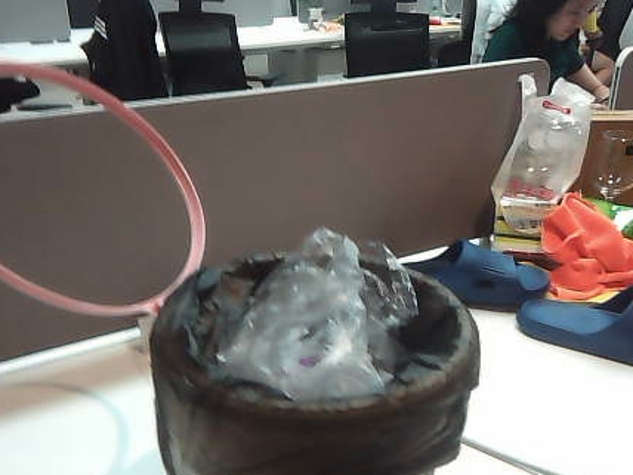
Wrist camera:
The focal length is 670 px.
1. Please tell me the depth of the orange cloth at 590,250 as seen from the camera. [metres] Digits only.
1.091
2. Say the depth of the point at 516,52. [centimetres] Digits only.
216.0
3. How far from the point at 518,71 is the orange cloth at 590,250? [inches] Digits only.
13.0
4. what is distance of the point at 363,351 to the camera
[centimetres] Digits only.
51.6
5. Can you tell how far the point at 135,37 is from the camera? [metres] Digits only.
3.096
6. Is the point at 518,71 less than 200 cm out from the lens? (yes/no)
Yes
